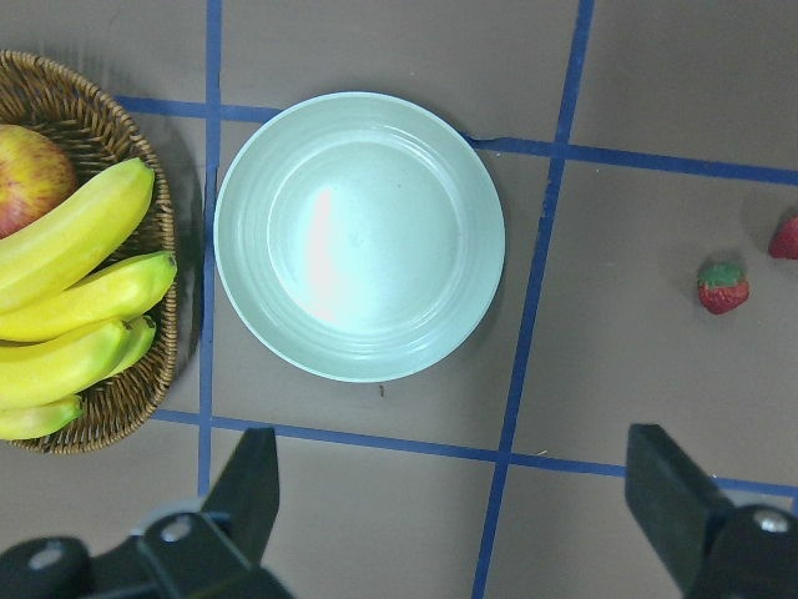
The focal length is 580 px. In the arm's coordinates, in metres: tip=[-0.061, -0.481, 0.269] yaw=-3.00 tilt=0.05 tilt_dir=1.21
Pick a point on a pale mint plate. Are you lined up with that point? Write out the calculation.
Pale mint plate: at (358, 225)
Where the gripper would land: (441, 261)
Offset right in the image ≈ -0.059 m
Offset up in the image ≈ 0.026 m
Image right, in the arm's axes = (cos(yaw), sin(yaw)) = (cos(-3.00), sin(-3.00)) = (-0.990, -0.141)
Image up, in the arm's axes = (-sin(yaw), cos(yaw)) = (0.141, -0.990)
Move = offset right · image right + offset up · image up = -0.059 · (-0.990, -0.141) + 0.026 · (0.141, -0.990) = (0.062, -0.017) m
Goal = tip + move = (-0.061, -0.481) + (0.062, -0.017) = (0.001, -0.498) m
Distance to move = √(0.062² + (-0.017)²) = 0.064 m
Lined up (within 0.02 m)? 0.064 ≥ 0.02, so no
